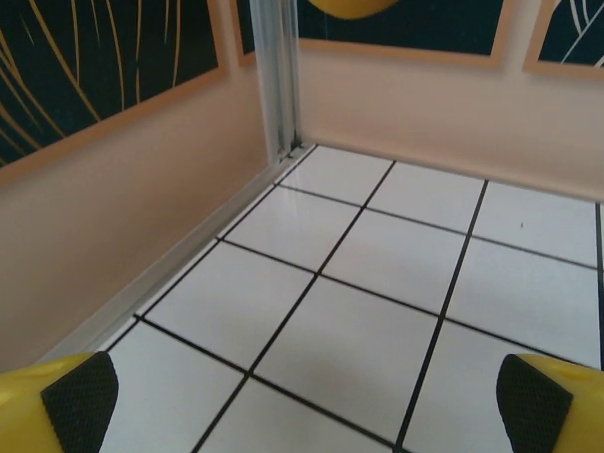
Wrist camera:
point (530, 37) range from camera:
35.8 centimeters
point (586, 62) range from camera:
34.8 centimeters
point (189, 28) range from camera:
36.8 centimeters
